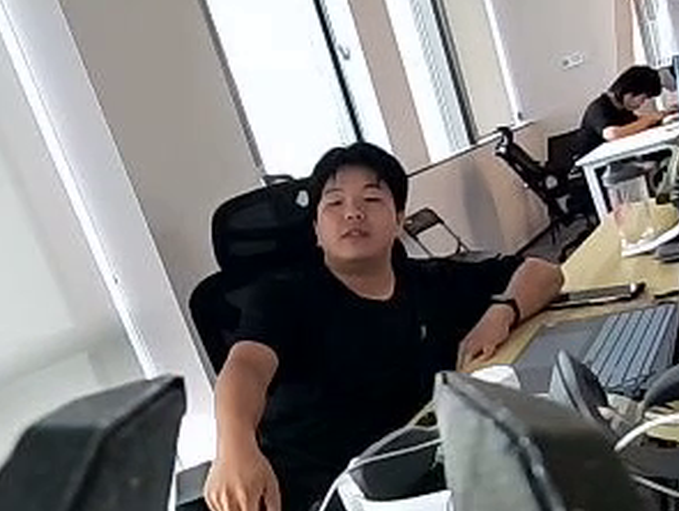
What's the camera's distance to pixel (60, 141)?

1.71m

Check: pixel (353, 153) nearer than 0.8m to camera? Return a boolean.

false

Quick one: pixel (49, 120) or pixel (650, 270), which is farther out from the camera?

pixel (49, 120)

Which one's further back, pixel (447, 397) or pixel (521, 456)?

pixel (447, 397)

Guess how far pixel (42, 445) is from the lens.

0.07m

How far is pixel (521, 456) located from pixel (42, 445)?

0.05m

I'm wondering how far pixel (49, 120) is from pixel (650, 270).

1.37m

